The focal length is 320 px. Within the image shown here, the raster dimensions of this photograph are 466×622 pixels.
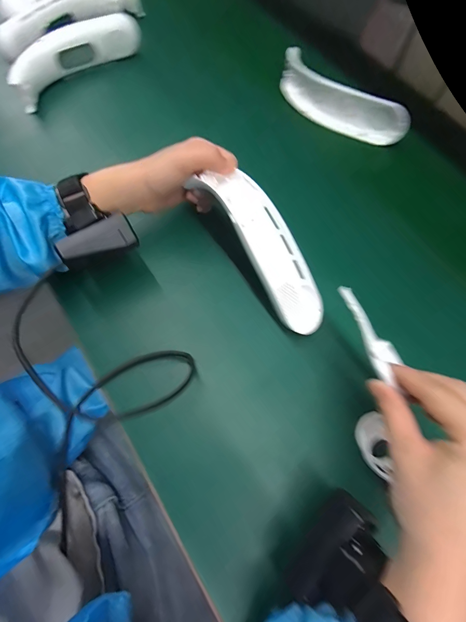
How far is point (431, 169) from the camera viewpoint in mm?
446

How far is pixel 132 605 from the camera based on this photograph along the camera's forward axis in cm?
35.8

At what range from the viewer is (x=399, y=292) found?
0.472m

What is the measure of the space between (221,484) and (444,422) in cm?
21.1

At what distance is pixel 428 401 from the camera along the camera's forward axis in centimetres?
19.7

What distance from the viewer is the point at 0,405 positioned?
0.278 m

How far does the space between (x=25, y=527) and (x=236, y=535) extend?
16.7 cm

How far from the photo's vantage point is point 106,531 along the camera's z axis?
0.349 m

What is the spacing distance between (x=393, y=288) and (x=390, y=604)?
39.2 centimetres

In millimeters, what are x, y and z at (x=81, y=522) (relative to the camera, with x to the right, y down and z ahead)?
(-161, 224, 334)

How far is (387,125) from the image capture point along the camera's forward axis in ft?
1.401

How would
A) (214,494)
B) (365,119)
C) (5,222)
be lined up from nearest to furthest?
(5,222) < (214,494) < (365,119)

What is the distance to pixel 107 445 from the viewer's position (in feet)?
1.410

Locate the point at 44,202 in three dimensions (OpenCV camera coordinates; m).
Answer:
(-0.173, -0.099, 0.289)

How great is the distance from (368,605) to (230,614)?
12.1 centimetres

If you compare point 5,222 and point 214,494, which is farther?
point 214,494

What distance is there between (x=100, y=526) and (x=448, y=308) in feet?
1.687

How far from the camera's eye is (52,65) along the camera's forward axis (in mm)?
449

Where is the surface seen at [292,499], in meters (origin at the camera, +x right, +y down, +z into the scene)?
(0.053, 0.170, 0.284)

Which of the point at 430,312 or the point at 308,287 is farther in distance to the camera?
the point at 430,312

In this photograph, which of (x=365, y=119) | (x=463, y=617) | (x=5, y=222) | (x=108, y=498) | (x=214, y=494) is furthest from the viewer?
(x=365, y=119)

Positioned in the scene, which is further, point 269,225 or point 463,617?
point 269,225

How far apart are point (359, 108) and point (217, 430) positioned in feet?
1.487
